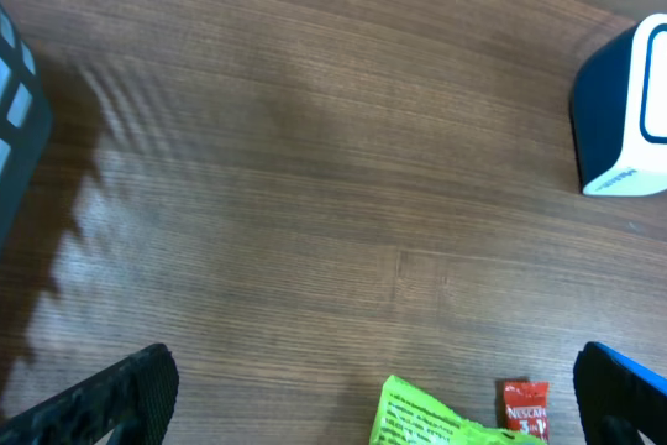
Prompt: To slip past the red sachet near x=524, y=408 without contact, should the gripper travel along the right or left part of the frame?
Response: left

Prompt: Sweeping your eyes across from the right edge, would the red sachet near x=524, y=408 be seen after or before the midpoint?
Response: before

